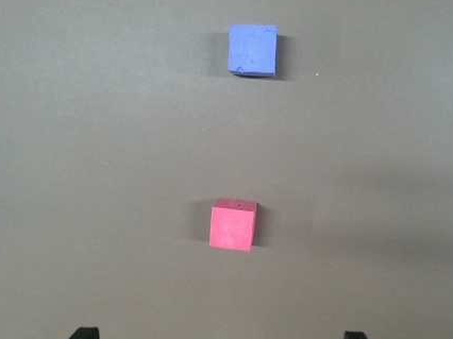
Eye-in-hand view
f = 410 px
Let's figure out how wide the red-pink cube at (234, 224) is. Answer: 2.5 in
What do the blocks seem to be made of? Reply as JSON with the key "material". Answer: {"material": "painted wood"}
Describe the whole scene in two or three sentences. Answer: Two cubes, one blue and one pink, rest apart from each other on a plain grey-brown surface, with soft shadows beside them. Two dark tips, probably the gripper's fingers, show at the bottom edge of the photo.
If I'm looking through this camera, how far away is the purple-blue cube at (253, 50)? Answer: 20.9 in
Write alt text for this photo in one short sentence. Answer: A blue cube and a pink cube on a plain grey surface, seen from above.
